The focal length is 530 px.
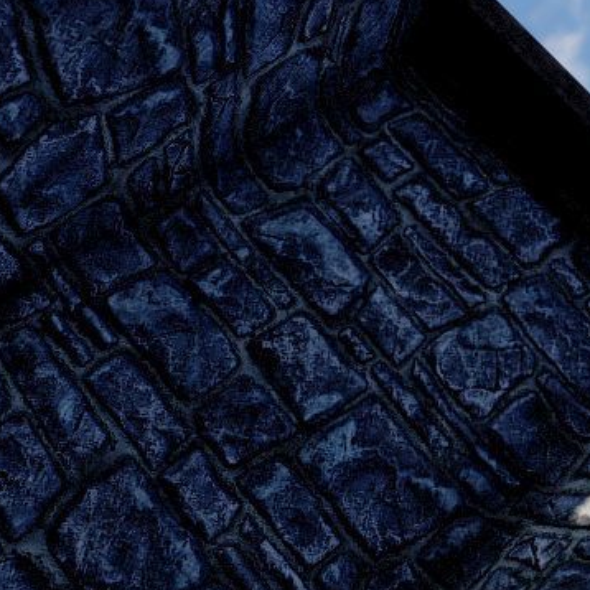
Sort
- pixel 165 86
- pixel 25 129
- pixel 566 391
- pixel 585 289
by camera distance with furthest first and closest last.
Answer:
1. pixel 585 289
2. pixel 566 391
3. pixel 165 86
4. pixel 25 129

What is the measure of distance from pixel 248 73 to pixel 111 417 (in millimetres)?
2138

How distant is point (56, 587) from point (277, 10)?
3255mm

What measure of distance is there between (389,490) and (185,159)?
2396 millimetres

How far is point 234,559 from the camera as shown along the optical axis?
268 centimetres

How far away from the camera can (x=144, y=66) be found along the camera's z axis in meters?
2.76

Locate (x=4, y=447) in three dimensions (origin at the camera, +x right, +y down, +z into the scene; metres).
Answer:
(-1.60, 0.85, 2.81)

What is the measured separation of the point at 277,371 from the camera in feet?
10.5

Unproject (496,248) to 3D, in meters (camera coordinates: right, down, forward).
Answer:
(1.40, -0.30, 3.77)

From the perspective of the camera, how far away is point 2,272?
10.2 feet

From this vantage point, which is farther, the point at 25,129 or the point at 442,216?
the point at 442,216

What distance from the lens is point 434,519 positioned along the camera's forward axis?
9.48ft

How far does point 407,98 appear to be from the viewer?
427 centimetres

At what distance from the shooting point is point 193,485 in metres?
2.83

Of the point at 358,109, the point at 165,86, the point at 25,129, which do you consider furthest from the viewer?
the point at 358,109

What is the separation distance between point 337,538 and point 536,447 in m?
1.38

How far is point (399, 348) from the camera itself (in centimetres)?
335

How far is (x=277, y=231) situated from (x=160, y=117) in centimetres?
98

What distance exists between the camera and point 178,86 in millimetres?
3013

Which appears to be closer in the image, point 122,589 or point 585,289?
point 122,589

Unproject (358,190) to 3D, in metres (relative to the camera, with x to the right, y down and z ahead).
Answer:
(0.44, -0.69, 3.85)

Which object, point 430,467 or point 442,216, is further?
point 442,216

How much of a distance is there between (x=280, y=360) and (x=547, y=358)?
176 cm
